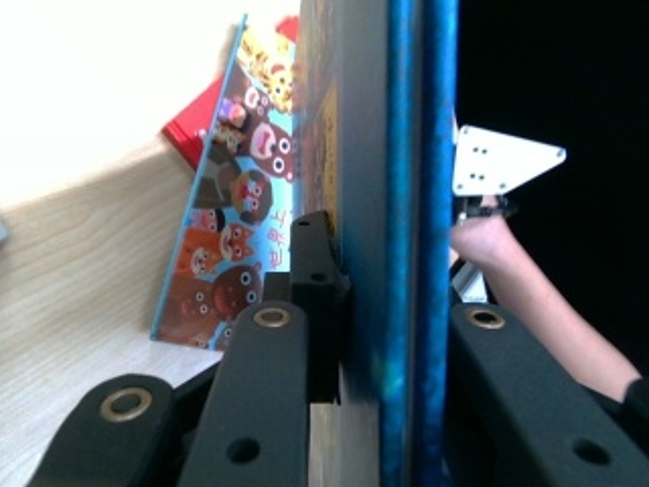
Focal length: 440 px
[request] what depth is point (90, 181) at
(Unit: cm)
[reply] Somewhere near 28.4cm.
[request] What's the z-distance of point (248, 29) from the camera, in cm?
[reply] 34.8cm, roughly.
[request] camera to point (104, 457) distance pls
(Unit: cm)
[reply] 4.9cm, roughly.
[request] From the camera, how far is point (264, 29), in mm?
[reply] The camera is 360mm from point (264, 29).
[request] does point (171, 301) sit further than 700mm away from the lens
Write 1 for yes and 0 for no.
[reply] 0
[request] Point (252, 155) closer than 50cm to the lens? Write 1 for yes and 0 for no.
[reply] 1
